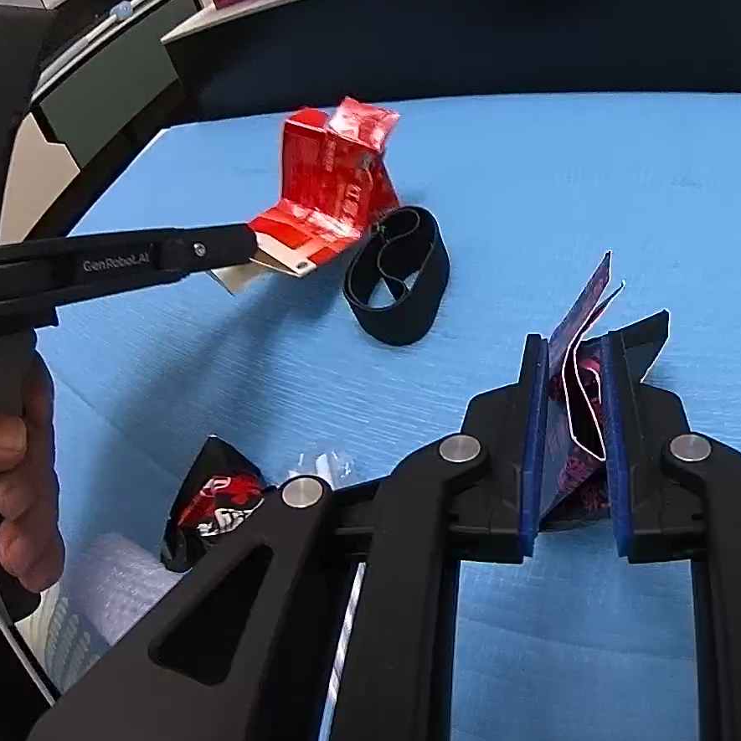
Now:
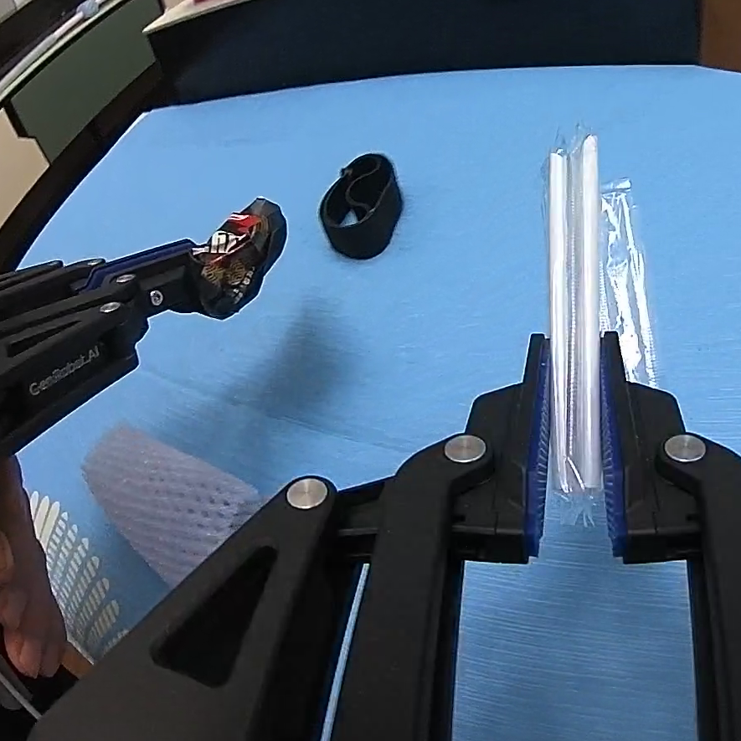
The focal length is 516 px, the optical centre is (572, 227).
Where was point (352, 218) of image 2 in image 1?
[385, 295]
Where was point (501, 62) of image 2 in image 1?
[565, 84]
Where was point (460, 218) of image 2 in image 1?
[520, 294]
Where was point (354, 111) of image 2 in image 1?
[392, 139]
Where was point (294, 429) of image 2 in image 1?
hidden
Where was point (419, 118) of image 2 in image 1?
[469, 152]
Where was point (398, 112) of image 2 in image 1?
[444, 143]
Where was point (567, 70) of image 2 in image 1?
[644, 97]
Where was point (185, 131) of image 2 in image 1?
[205, 151]
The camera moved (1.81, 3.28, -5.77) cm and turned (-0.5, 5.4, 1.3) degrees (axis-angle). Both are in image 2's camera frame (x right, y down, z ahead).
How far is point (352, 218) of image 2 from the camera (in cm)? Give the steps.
Same point in image 1: (385, 295)
Lens distortion: too large to triangulate
Depth by eye ≈ 27.8 cm
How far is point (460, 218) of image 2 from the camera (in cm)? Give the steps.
Same point in image 1: (520, 294)
Lens distortion: small
Corrected for the turn = (520, 294) rotated by (0.5, -5.4, -1.3) degrees = (472, 292)
Disparity in y = 292 - 218 = 74 px
Pixels from centre = 292 - 227 = 65 px
Depth = (focal length × move down - pixels from centre × move ahead) / disparity = (516 × 3.28 - 65 × (-5.77)) / 74 = (1692.48 - (-375.05)) / 74 = 2067.53 / 74 = 27.9 cm
